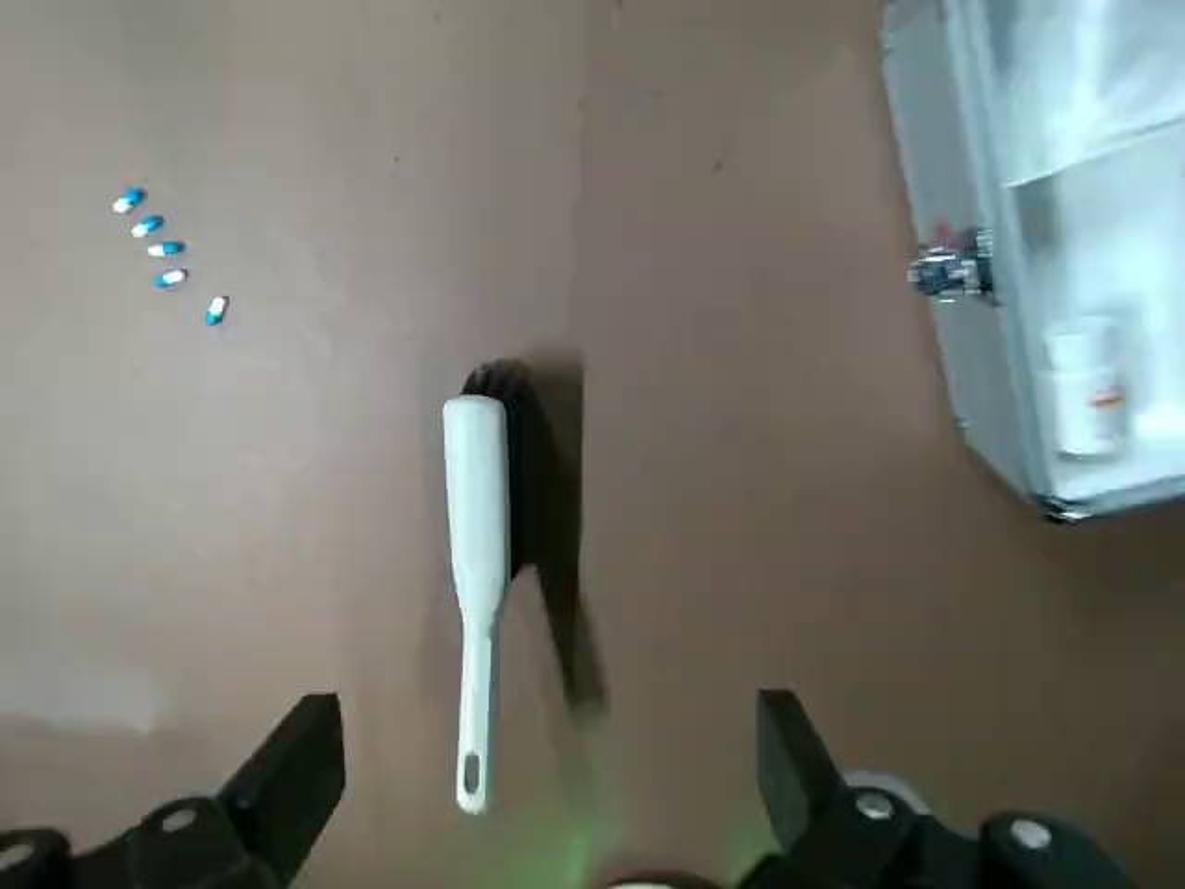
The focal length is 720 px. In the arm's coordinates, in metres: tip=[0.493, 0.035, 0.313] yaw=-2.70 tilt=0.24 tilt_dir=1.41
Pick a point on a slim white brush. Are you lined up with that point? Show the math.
Slim white brush: at (474, 417)
Where the gripper would land: (650, 381)
Offset right in the picture ~ -0.099 m
Offset up in the picture ~ -0.012 m
Picture right, in the arm's axes = (cos(yaw), sin(yaw)) = (cos(-2.70), sin(-2.70)) = (-0.904, -0.427)
Picture up, in the arm's axes = (-sin(yaw), cos(yaw)) = (0.427, -0.904)
Move = offset right * picture right + offset up * picture up = -0.099 * (-0.904, -0.427) + (-0.012) * (0.427, -0.904) = (0.084, 0.053) m
New position = tip + move = (0.493, 0.035) + (0.084, 0.053) = (0.577, 0.088) m
Length of the move = sqrt(0.084**2 + 0.053**2) = 0.099 m
Lined up (within 0.02 m)? 0.099 >= 0.02, so no
